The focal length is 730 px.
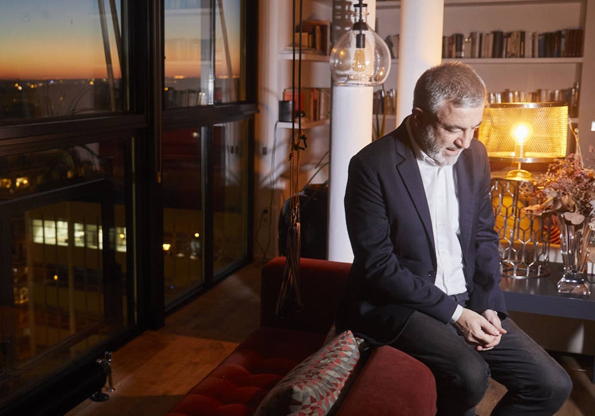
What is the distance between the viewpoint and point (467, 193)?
2523mm

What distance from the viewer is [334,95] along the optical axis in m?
3.61

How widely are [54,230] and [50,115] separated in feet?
1.84

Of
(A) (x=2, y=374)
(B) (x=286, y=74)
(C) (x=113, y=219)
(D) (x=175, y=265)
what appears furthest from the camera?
(B) (x=286, y=74)

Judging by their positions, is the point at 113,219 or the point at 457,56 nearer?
the point at 113,219

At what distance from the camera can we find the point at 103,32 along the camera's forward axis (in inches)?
153

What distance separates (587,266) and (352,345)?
5.73 feet

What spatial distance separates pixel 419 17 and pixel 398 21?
3.45 metres

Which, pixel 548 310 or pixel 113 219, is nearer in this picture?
pixel 548 310

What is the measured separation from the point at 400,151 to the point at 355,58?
0.81m

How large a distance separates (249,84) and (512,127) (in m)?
2.68

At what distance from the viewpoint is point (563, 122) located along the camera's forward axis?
3713 millimetres

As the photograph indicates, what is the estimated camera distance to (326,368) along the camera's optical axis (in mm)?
2119

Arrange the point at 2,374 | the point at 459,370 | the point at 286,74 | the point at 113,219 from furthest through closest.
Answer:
1. the point at 286,74
2. the point at 113,219
3. the point at 2,374
4. the point at 459,370

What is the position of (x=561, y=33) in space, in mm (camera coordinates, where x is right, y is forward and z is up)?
(2339, 6500, 1552)

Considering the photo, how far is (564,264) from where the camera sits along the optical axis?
136 inches

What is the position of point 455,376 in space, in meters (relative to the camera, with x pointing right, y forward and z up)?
(0.50, 2.32, -0.54)

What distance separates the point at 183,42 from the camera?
4844 millimetres

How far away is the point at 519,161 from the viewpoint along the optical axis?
12.1 feet

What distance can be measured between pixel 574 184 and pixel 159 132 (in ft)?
7.51

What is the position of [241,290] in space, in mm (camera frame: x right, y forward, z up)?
(-410, 5340, -602)

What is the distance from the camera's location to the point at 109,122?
3.83 meters
